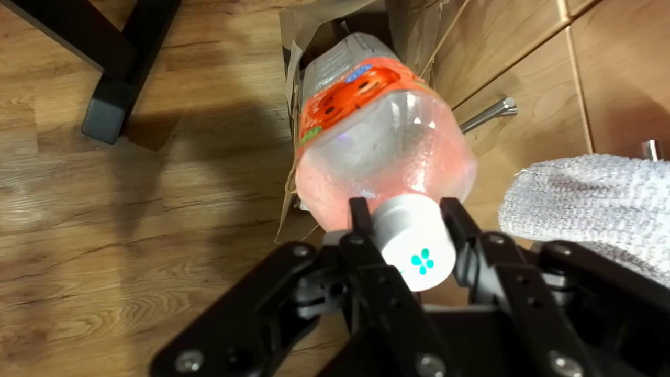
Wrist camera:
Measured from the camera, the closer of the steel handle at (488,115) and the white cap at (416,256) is the white cap.
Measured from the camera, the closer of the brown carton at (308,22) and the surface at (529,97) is the surface at (529,97).
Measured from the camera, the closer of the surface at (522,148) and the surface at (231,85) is the surface at (522,148).
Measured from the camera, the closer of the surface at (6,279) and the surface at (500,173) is the surface at (500,173).
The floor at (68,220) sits 90 centimetres from the camera.
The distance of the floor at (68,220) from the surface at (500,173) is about 95 centimetres.
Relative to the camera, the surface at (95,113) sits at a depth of 84 centimetres.
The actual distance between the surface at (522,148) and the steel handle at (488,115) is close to 5 centimetres.
